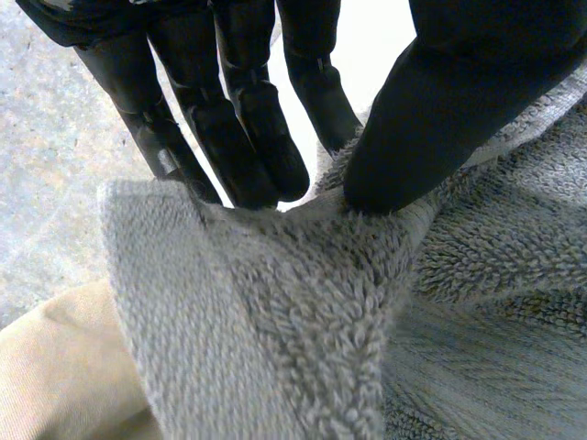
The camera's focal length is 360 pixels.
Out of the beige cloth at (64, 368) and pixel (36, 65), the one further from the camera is pixel (36, 65).
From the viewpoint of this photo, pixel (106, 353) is 7 in away.
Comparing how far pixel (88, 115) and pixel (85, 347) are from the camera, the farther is pixel (88, 115).
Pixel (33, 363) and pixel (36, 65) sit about 20 in from each other.
